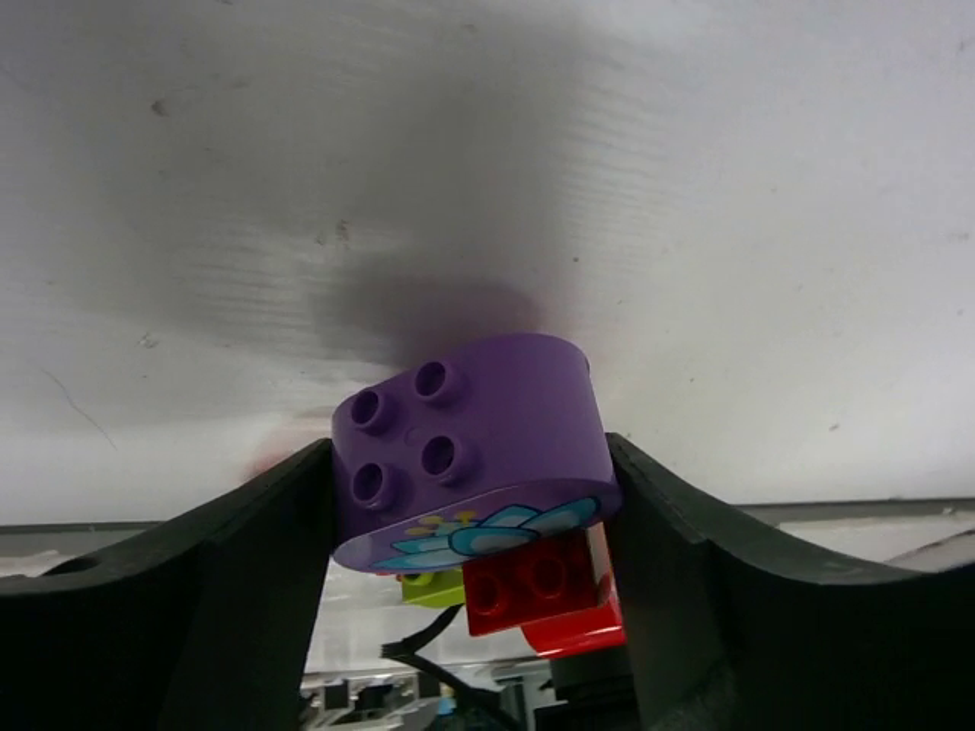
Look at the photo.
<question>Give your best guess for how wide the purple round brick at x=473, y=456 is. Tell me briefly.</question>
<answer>Looks like 5.5 cm.</answer>
